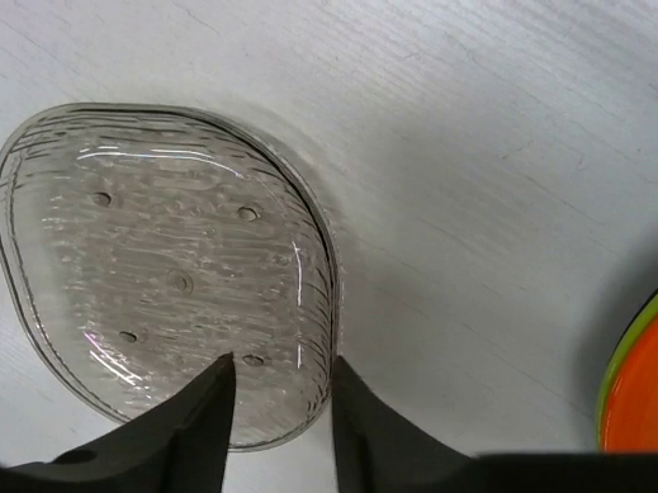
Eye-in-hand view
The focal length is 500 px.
The orange plate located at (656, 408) lies to the gripper's right.
